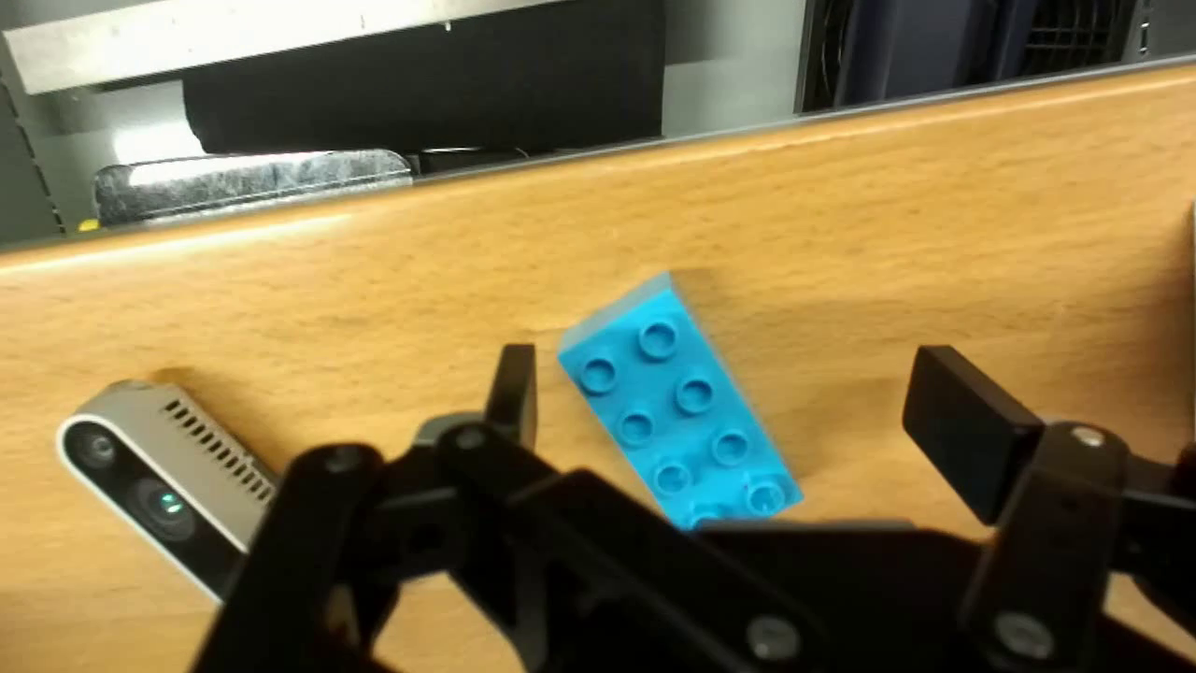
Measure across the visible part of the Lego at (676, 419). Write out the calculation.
Real size ~ 3.4 cm
Opposite edges: (623, 453), (734, 384)
Size in pixels = sqrt((734 - 623)**2 + (453 - 384)**2) = 131 px
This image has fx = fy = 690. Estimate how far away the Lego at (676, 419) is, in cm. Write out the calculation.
Distance from the camera = focal length * real size / size in pixels = 690 * 3.4 / 131 = 17.9 cm
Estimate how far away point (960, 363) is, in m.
0.148
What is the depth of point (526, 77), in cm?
29.1
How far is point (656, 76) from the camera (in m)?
0.289
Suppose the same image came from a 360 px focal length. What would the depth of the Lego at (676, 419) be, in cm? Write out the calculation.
Distance from the camera = focal length * real size / size in pixels = 360 * 3.4 / 131 = 9.3 cm
